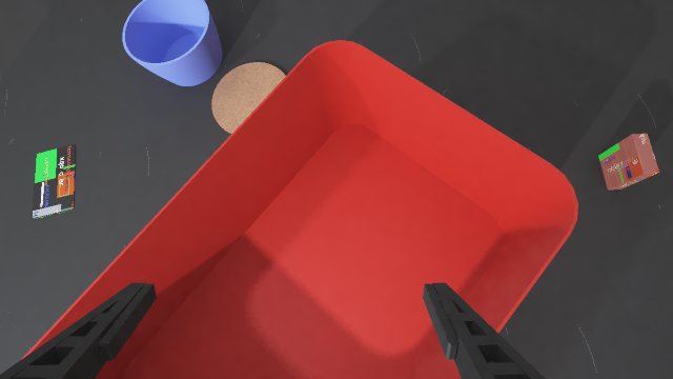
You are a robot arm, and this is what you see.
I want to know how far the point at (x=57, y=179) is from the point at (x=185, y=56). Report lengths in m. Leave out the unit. 0.23
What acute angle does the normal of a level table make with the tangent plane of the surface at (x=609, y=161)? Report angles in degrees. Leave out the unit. 0
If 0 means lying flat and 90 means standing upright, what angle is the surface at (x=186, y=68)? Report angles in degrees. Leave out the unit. 80
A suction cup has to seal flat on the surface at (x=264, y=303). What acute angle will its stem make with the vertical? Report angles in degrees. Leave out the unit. 0
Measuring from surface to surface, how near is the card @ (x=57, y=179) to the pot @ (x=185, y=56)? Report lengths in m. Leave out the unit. 0.14
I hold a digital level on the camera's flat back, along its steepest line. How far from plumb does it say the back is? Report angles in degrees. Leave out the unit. 72
